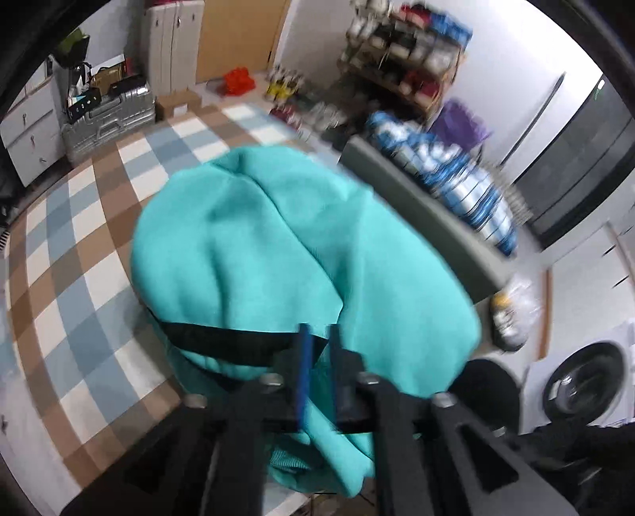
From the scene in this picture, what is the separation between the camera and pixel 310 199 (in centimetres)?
16.4

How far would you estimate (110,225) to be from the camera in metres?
0.239

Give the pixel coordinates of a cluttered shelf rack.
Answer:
(408, 51)

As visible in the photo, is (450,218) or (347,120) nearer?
(450,218)

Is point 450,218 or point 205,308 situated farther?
point 450,218

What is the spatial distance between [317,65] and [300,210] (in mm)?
1720

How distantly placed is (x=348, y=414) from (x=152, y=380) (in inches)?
8.82

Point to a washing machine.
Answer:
(583,380)

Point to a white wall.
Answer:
(512, 67)

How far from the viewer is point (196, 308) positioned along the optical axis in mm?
133

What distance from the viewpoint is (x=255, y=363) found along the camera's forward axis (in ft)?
0.391

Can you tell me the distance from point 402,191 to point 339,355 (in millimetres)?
363

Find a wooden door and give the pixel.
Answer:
(238, 36)

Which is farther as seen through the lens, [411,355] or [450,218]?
[450,218]

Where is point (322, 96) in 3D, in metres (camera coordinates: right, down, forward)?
(0.024, -1.055, 1.220)

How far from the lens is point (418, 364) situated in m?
0.128

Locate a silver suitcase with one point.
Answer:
(110,115)

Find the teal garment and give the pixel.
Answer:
(278, 246)

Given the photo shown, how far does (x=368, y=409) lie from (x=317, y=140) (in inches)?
48.82

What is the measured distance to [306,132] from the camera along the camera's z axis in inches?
43.30

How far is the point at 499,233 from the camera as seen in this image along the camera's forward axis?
1.225 ft

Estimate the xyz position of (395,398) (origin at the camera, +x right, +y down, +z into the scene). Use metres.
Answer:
(0.025, 0.041, 0.068)

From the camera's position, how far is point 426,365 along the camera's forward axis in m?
0.127
